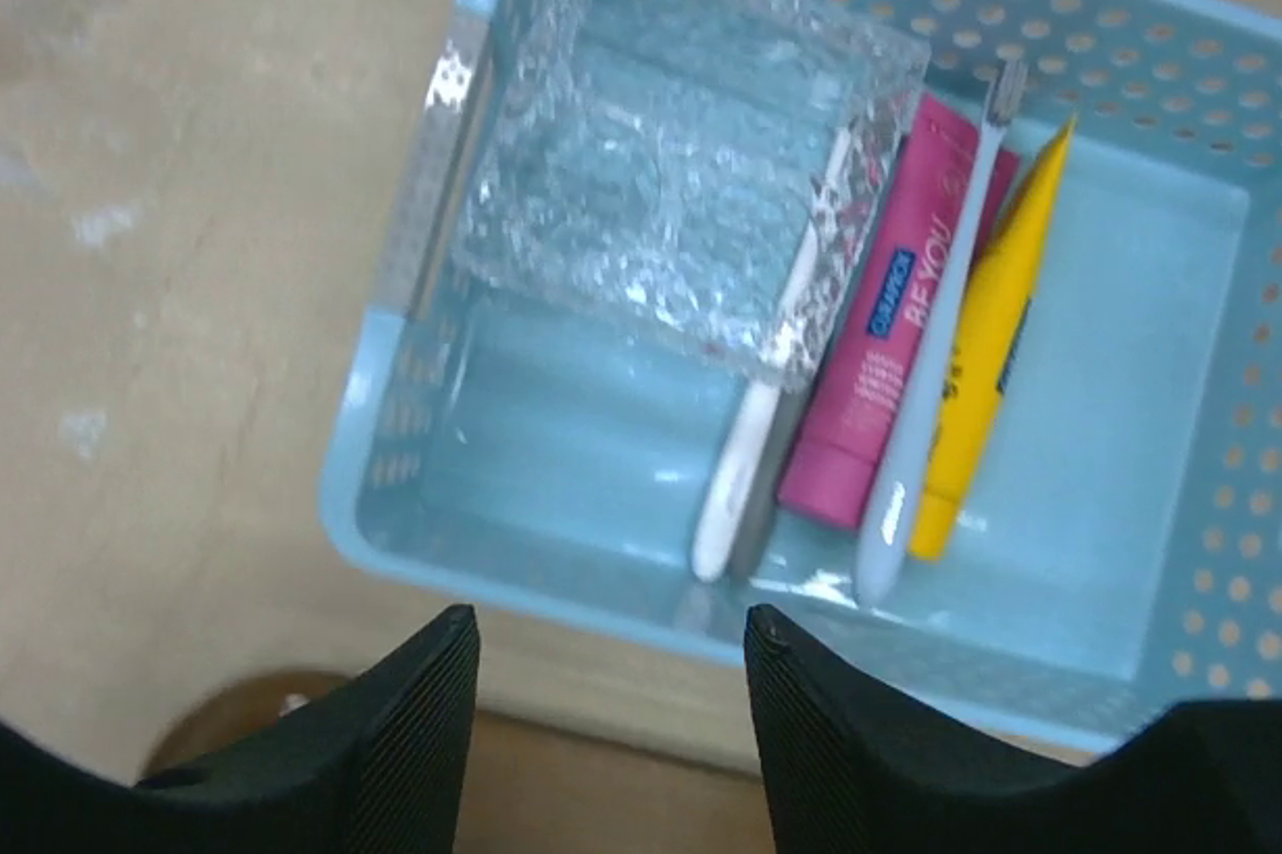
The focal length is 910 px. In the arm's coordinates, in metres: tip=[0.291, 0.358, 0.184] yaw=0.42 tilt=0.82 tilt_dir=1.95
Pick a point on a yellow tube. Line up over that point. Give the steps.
Yellow tube: at (999, 290)
Spot straight below the gripper: (593, 543)
Offset right in the picture ~ 0.131 m
Offset up in the picture ~ 0.082 m
Picture right, in the arm's axes = (cos(yaw), sin(yaw)) = (cos(0.42), sin(0.42)) = (0.913, 0.408)
Picture up, in the arm's axes = (-sin(yaw), cos(yaw)) = (-0.408, 0.913)
Move = offset right * picture right + offset up * picture up = 0.131 * (0.913, 0.408) + 0.082 * (-0.408, 0.913) = (0.086, 0.128) m
Goal = tip + move = (0.291, 0.358) + (0.086, 0.128) = (0.377, 0.486) m
Length of the move = sqrt(0.086**2 + 0.128**2) = 0.154 m
Lined up before moving (within 0.02 m)? 0.154 >= 0.02, so no
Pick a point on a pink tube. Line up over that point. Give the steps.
Pink tube: at (853, 411)
Spot straight below the gripper: (593, 543)
Offset right in the picture ~ 0.084 m
Offset up in the picture ~ 0.044 m
Picture right, in the arm's axes = (cos(yaw), sin(yaw)) = (cos(0.42), sin(0.42)) = (0.913, 0.408)
Picture up, in the arm's axes = (-sin(yaw), cos(yaw)) = (-0.408, 0.913)
Move = offset right * picture right + offset up * picture up = 0.084 * (0.913, 0.408) + 0.044 * (-0.408, 0.913) = (0.059, 0.074) m
Goal = tip + move = (0.291, 0.358) + (0.059, 0.074) = (0.350, 0.432) m
Length of the move = sqrt(0.059**2 + 0.074**2) = 0.095 m
Lined up before moving (within 0.02 m)? 0.095 >= 0.02, so no
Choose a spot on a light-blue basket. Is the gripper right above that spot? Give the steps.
Light-blue basket: at (1276, 207)
Spot straight below the gripper: (593, 543)
Offset right in the picture ~ 0.244 m
Offset up in the picture ~ 0.118 m
Picture right, in the arm's axes = (cos(yaw), sin(yaw)) = (cos(0.42), sin(0.42)) = (0.913, 0.408)
Picture up, in the arm's axes = (-sin(yaw), cos(yaw)) = (-0.408, 0.913)
Move = offset right * picture right + offset up * picture up = 0.244 * (0.913, 0.408) + 0.118 * (-0.408, 0.913) = (0.175, 0.207) m
Goal = tip + move = (0.291, 0.358) + (0.175, 0.207) = (0.466, 0.565) m
Length of the move = sqrt(0.175**2 + 0.207**2) = 0.271 m
Lined up (within 0.02 m)? 0.271 >= 0.02, so no
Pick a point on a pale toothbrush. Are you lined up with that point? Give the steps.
Pale toothbrush: at (889, 515)
Spot straight below the gripper: (593, 543)
Offset right in the picture ~ 0.092 m
Offset up in the picture ~ 0.010 m
Picture right, in the arm's axes = (cos(yaw), sin(yaw)) = (cos(0.42), sin(0.42)) = (0.913, 0.408)
Picture up, in the arm's axes = (-sin(yaw), cos(yaw)) = (-0.408, 0.913)
Move = offset right * picture right + offset up * picture up = 0.092 * (0.913, 0.408) + 0.010 * (-0.408, 0.913) = (0.080, 0.047) m
Goal = tip + move = (0.291, 0.358) + (0.080, 0.047) = (0.371, 0.405) m
Length of the move = sqrt(0.080**2 + 0.047**2) = 0.093 m
Lined up (within 0.02 m)? 0.093 >= 0.02, so no
